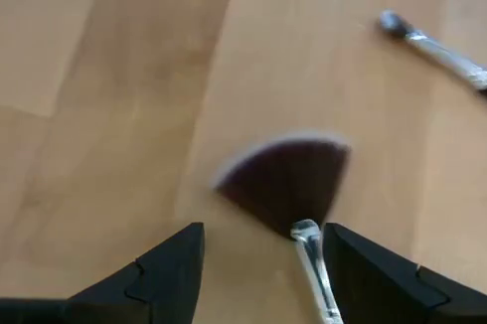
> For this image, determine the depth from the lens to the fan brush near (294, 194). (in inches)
About 4.6 in
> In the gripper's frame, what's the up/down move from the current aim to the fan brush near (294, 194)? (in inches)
Up 0.4 in
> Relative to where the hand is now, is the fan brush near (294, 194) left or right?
Right
